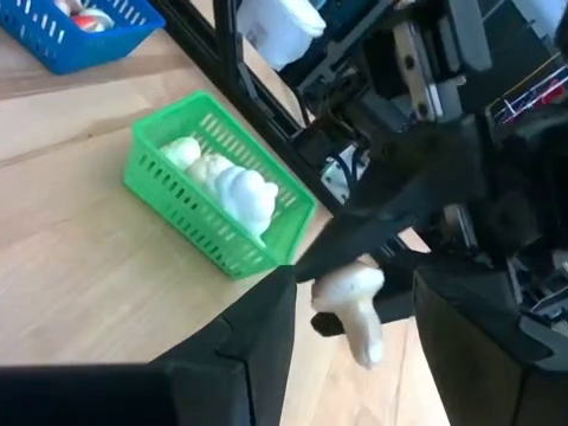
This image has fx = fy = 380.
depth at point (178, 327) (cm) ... 28
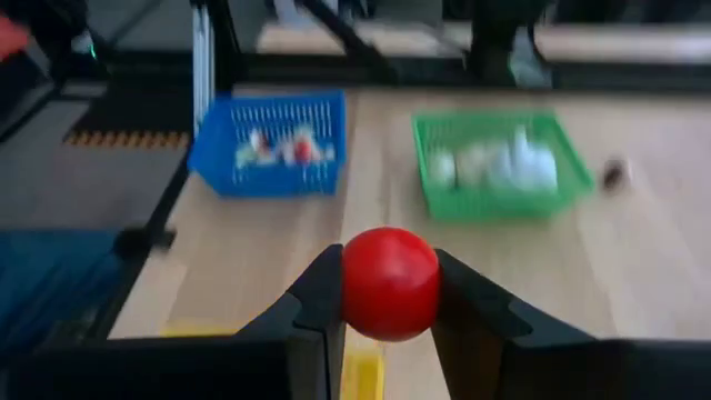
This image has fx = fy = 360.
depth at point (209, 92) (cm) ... 45
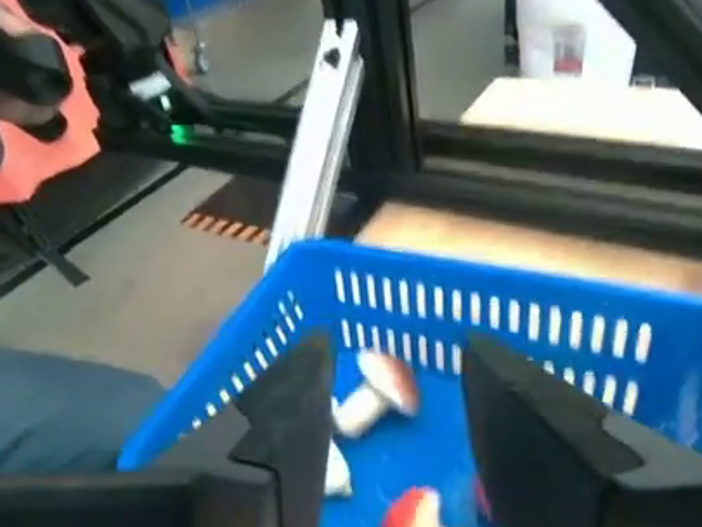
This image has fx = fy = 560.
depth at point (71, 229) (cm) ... 204
